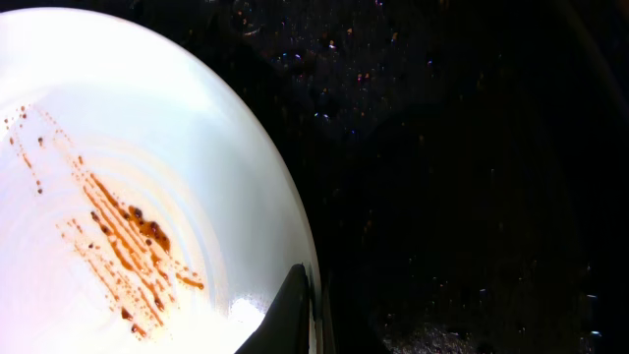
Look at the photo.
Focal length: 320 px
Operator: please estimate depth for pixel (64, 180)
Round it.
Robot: 0.12 meters or so.
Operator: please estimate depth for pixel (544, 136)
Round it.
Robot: 0.09 meters or so.
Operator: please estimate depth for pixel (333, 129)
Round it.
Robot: 0.10 meters or so.
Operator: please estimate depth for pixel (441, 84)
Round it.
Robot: 0.09 meters or so.
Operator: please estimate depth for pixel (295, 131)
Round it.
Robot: 0.10 meters or so.
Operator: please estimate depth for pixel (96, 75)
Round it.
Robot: 0.11 meters or so.
